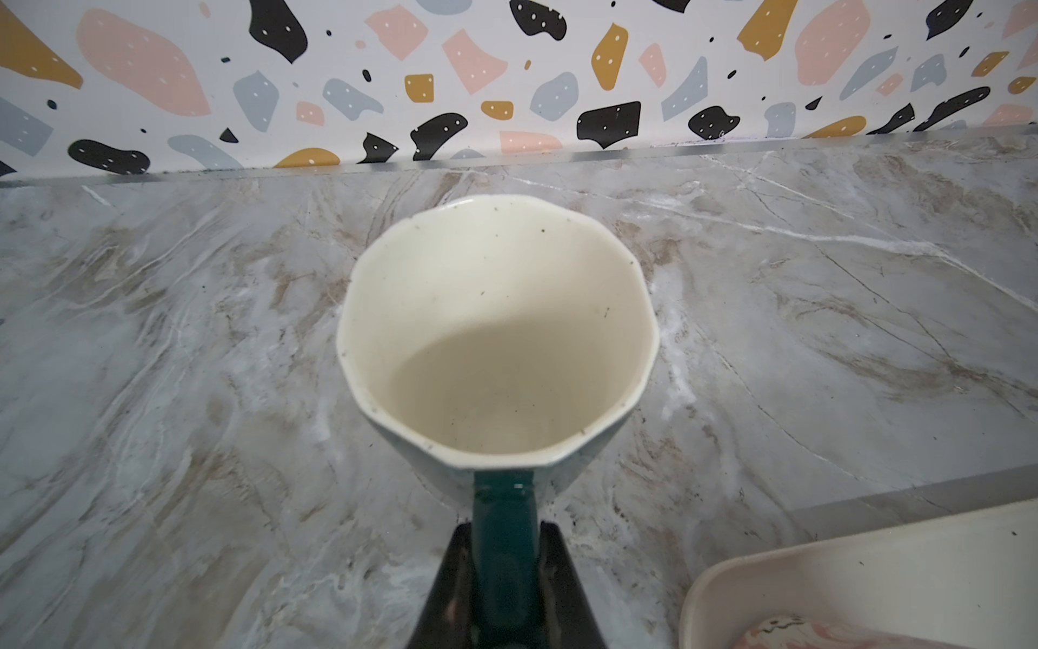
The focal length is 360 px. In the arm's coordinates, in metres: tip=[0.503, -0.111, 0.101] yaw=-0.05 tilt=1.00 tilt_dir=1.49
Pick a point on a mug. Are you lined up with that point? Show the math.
Mug: at (452, 305)
Where the gripper would land if lowered straight down: (501, 561)
Gap right in the picture: about -0.020 m
Gap up in the picture: about 0.071 m
Picture right, in the arm's axes = (cos(yaw), sin(yaw)) = (cos(-0.05), sin(-0.05)) = (0.999, -0.050)
Picture up, in the arm's axes = (-sin(yaw), cos(yaw)) = (0.050, 0.999)
Move = gap right * picture right + gap up * picture up = -0.020 * (0.999, -0.050) + 0.071 * (0.050, 0.999) = (-0.016, 0.072) m
New position = tip + move = (0.503, -0.111) + (-0.016, 0.072) = (0.487, -0.039) m
Distance to move = sqrt((-0.016)^2 + 0.072^2) = 0.074 m
Lined up (within 0.02 m)? 0.074 >= 0.02, so no
